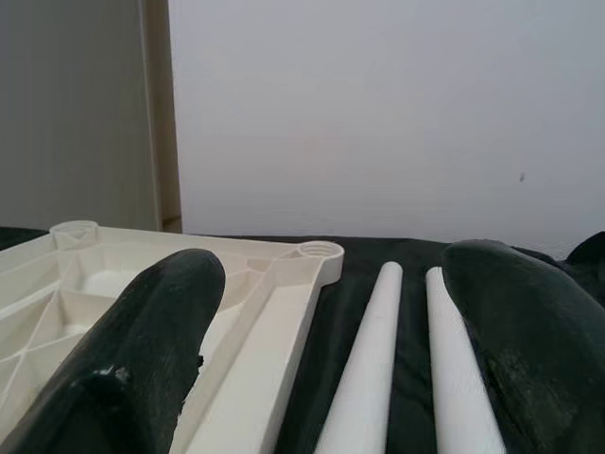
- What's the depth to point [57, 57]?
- Approximately 80.6 centimeters.
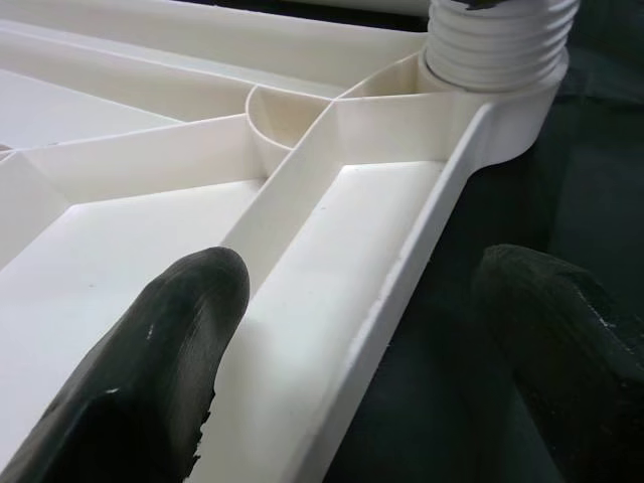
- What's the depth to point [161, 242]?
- Approximately 17.7 centimeters.
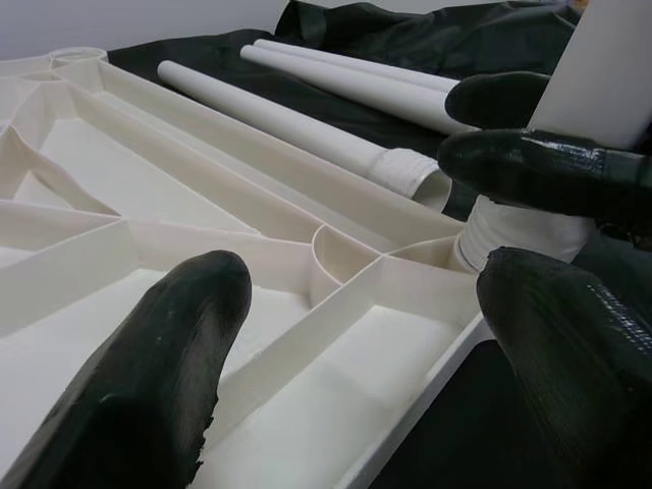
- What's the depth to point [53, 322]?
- Approximately 16.0 centimeters.
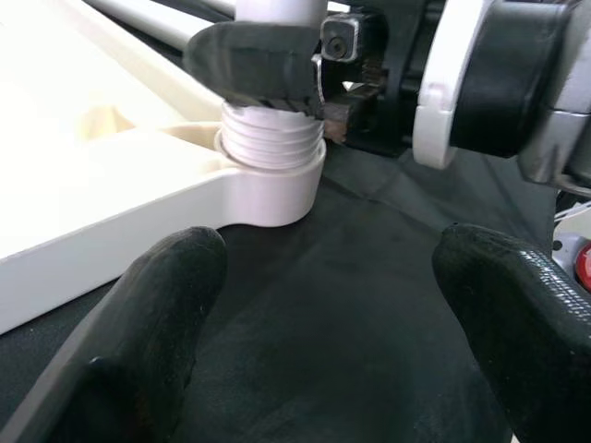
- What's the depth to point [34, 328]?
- Approximately 14.0 centimeters.
